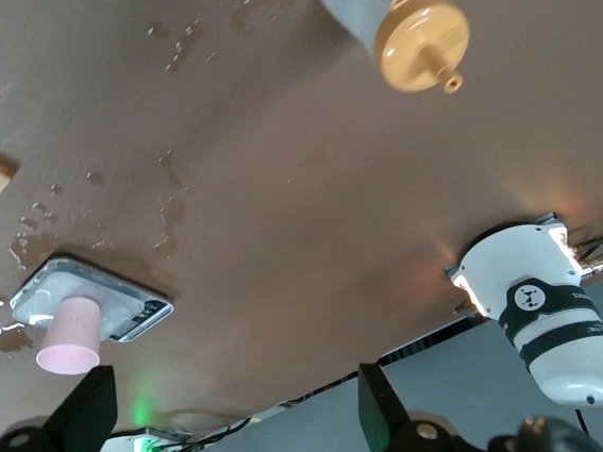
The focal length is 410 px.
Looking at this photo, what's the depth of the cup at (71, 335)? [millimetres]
521 millimetres
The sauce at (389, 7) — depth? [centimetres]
25.0 centimetres
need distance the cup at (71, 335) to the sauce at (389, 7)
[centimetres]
50.4 centimetres
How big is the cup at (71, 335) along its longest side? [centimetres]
10.1 centimetres
